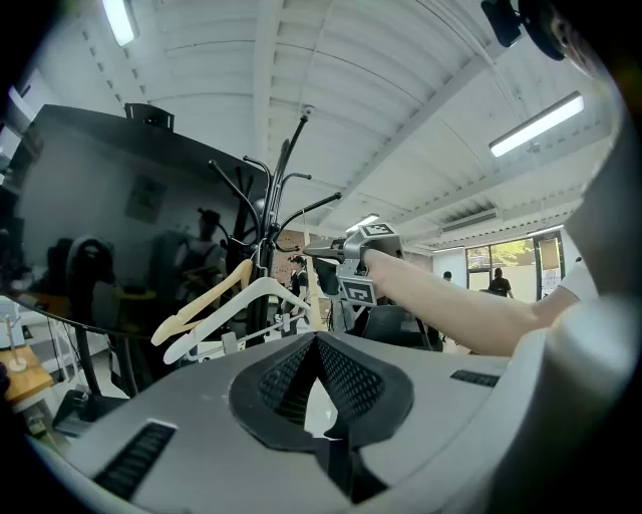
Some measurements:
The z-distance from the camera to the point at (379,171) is 2.08 metres.
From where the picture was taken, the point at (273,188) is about 0.44 metres away.
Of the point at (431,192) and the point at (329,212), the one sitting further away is the point at (329,212).
